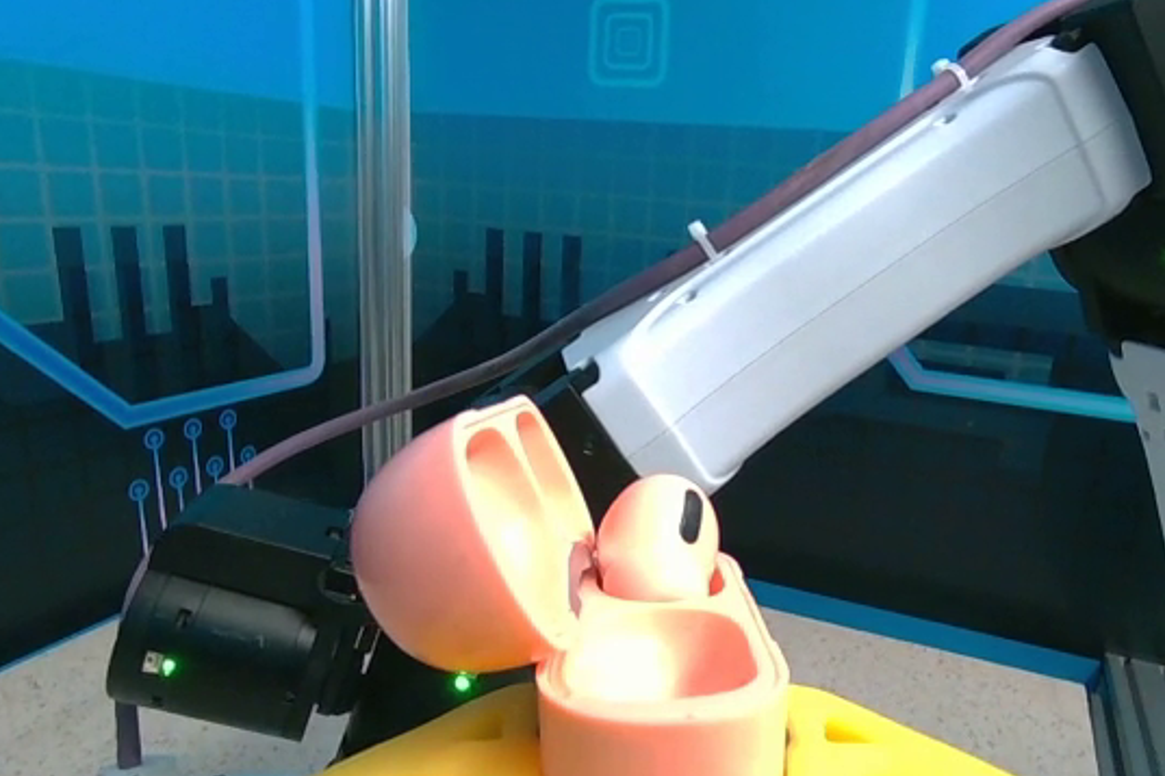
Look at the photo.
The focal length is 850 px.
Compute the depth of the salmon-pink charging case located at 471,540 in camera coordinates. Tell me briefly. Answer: Roughly 6.9 cm from the viewpoint.
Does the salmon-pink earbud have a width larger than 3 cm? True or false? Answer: False
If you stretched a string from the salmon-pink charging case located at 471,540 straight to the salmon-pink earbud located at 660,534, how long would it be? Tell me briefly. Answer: Roughly 2.2 cm in a straight line.
